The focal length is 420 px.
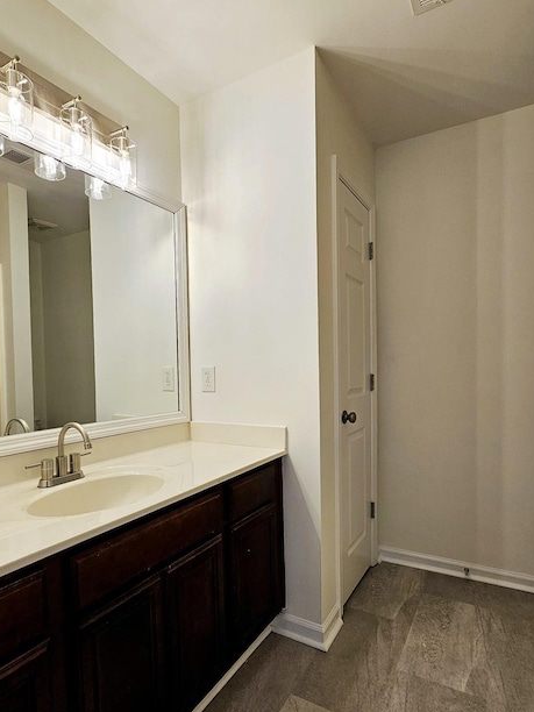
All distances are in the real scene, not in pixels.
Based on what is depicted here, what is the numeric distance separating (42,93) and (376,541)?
273 cm

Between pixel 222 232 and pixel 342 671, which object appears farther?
pixel 222 232

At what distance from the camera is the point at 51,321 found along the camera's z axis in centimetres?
157

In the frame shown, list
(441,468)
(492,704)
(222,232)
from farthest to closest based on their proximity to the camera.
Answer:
1. (441,468)
2. (222,232)
3. (492,704)

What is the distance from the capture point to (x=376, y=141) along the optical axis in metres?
2.56

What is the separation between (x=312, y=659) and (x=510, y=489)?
4.48 feet

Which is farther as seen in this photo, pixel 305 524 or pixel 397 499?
pixel 397 499

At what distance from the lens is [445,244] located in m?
2.43

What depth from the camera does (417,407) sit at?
2.50m

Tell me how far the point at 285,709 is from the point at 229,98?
2.55m

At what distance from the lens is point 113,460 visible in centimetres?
171

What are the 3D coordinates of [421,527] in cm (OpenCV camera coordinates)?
(92, 103, 246)

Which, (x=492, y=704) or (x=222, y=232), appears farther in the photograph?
(x=222, y=232)

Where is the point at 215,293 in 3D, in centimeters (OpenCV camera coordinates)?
(-25, -30, 204)

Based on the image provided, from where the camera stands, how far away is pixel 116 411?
5.90ft

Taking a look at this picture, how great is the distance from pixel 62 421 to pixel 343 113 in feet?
6.39

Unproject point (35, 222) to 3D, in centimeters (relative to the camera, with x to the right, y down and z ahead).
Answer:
(-85, -48, 154)

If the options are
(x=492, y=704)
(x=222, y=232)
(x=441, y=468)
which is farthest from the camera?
(x=441, y=468)

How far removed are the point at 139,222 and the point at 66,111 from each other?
503 mm

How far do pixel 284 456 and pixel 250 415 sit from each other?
0.25m

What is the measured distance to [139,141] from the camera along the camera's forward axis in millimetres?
1937

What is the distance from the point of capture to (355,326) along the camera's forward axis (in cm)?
225

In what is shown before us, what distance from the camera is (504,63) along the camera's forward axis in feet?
6.28
